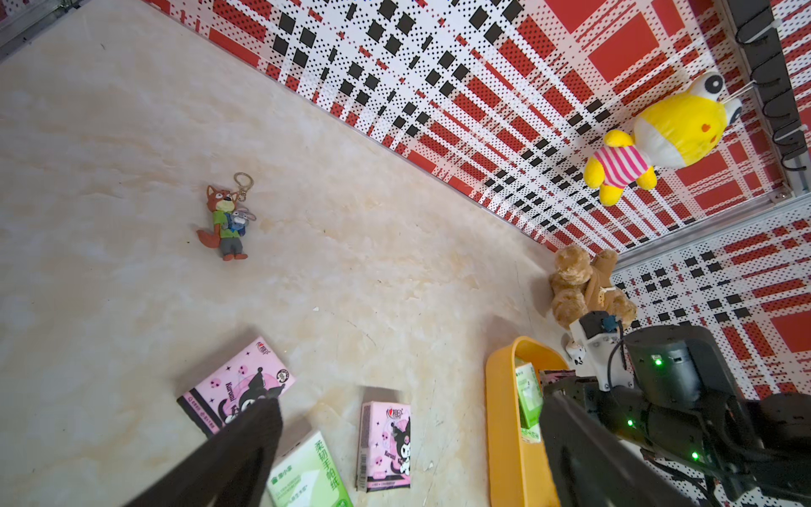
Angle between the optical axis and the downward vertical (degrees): 45
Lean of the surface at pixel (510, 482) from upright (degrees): 8
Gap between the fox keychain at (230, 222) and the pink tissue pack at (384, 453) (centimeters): 19.3
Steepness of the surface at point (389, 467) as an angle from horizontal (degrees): 2
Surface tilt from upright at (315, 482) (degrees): 86
